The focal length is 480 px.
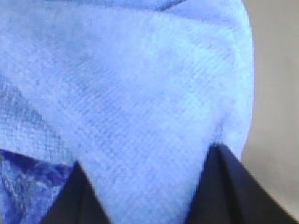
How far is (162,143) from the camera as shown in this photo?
0.098 meters

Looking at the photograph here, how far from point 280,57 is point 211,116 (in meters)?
0.090

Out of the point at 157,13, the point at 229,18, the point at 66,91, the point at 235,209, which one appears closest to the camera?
the point at 235,209

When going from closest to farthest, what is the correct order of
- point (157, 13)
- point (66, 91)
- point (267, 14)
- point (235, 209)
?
point (235, 209)
point (66, 91)
point (157, 13)
point (267, 14)

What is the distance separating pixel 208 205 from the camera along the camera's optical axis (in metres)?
0.092

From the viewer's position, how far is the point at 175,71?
0.114 m

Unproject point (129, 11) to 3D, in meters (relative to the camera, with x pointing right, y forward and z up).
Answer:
(-0.005, 0.128, 0.027)

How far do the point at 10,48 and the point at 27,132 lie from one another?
0.071 feet

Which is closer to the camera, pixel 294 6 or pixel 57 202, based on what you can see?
pixel 57 202

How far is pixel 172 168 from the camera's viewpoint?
9.5 centimetres

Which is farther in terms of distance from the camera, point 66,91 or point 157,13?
point 157,13

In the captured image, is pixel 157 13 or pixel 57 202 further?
pixel 157 13

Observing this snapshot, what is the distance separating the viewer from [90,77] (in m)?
0.109

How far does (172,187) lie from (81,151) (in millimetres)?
19

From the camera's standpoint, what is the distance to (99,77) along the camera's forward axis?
109 mm

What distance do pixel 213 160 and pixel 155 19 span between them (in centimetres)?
4.3

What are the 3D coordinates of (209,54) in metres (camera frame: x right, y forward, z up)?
(0.015, 0.122, 0.015)

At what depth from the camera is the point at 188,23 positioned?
0.130 meters

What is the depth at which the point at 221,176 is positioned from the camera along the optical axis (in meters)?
0.100

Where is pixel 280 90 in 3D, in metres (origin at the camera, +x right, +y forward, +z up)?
(0.051, 0.190, 0.009)

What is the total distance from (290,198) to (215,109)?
0.097 m

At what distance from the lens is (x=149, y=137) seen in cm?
9.8

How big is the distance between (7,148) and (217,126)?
0.186 ft
